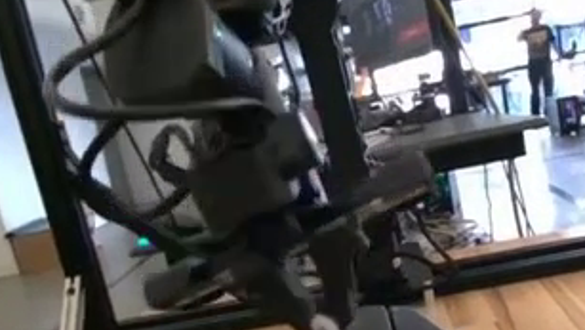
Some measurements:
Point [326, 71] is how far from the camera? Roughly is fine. 26 in
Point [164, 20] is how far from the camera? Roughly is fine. 13 in
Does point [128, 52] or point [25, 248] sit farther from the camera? Point [25, 248]
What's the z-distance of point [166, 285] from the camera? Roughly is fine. 14 in
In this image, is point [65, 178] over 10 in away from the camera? Yes
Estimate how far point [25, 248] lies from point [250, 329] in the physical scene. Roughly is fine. 187 in
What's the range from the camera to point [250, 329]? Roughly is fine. 30 in
